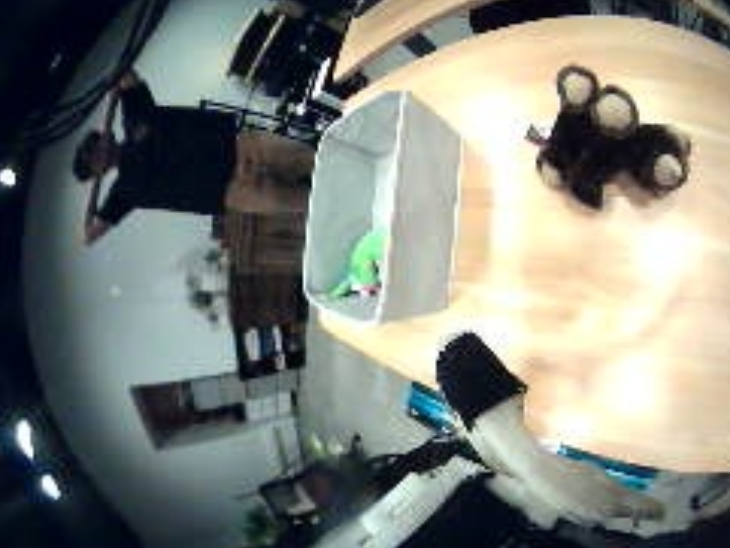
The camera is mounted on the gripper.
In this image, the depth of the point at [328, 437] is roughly 2491 millimetres.
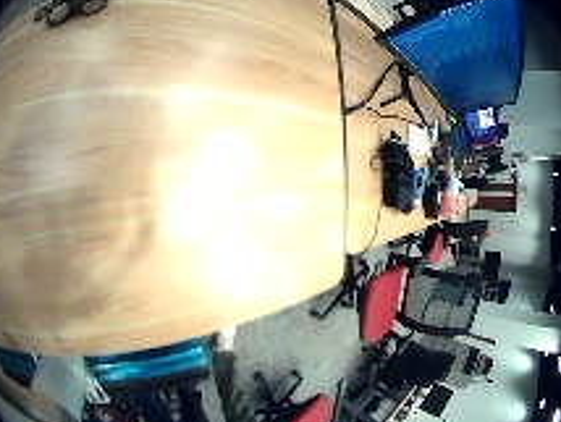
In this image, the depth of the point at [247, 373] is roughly 1108 millimetres.
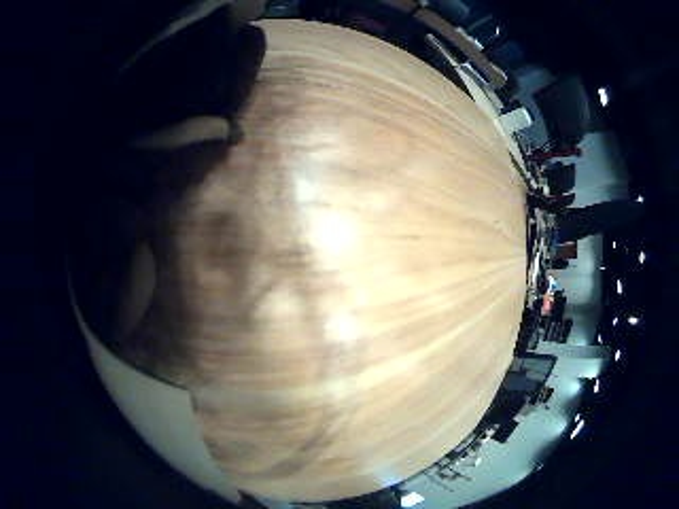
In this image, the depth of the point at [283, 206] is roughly 51 millimetres.
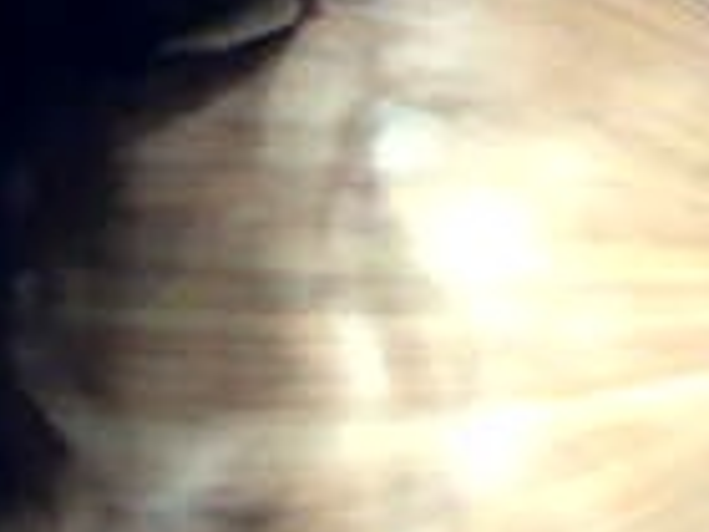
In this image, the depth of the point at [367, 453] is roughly 84 millimetres.
